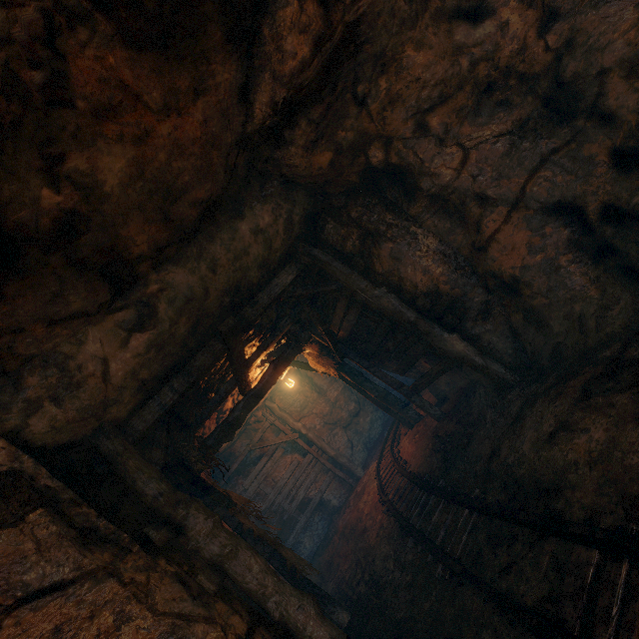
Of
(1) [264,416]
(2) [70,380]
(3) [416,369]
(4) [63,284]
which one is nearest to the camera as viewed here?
(4) [63,284]

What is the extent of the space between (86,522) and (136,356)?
1792 mm

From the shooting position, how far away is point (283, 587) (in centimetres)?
348

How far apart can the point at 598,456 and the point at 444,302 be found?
8.78ft

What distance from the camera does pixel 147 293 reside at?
4.14 metres

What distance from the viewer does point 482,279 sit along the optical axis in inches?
200

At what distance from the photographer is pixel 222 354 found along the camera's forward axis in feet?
16.6

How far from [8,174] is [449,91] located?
4.97 m

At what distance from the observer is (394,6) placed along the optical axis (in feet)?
12.3

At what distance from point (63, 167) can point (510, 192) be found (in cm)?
505

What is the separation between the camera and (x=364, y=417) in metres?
13.7

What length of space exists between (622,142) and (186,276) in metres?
5.54

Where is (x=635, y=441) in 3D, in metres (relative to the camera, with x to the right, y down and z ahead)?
(2.49, 0.96, 2.51)

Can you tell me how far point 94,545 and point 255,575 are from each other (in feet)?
5.42

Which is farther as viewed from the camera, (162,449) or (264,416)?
(264,416)

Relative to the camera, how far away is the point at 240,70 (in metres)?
3.49

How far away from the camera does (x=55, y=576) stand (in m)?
2.84

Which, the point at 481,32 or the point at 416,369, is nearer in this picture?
the point at 481,32

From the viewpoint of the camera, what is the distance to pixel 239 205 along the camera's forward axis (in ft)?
16.1

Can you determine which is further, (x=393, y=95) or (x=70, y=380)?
(x=393, y=95)

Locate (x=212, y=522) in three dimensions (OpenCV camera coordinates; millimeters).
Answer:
(-1226, 2321, 3650)

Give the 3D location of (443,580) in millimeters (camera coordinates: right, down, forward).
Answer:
(1471, 3090, 3781)

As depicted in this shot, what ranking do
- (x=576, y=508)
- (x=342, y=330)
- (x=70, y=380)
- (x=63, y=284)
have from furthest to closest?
(x=342, y=330), (x=70, y=380), (x=63, y=284), (x=576, y=508)
